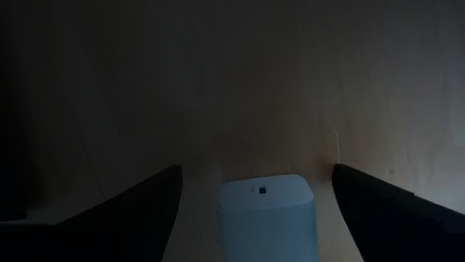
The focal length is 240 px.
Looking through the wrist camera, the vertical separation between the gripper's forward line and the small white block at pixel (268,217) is 0.1 inches down.
